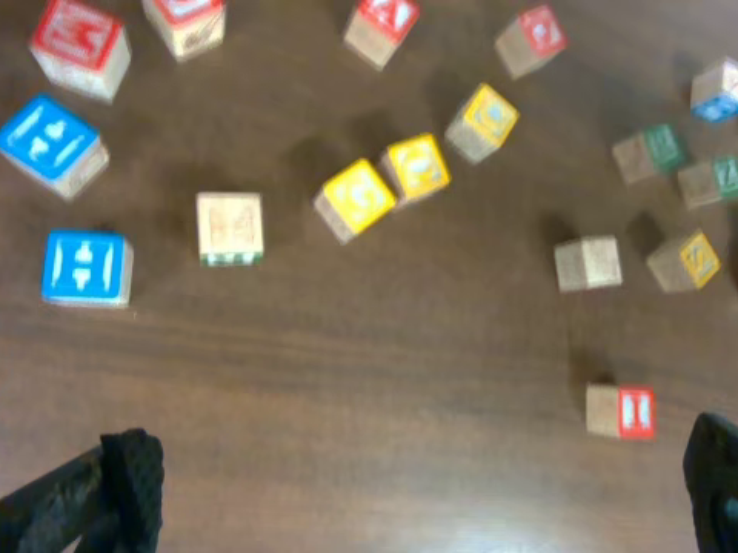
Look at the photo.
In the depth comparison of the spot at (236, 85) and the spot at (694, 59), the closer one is the spot at (236, 85).
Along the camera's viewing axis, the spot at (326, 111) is 12 inches out.
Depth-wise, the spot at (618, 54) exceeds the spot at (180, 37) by 5 inches.
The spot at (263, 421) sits 11 inches from the camera.
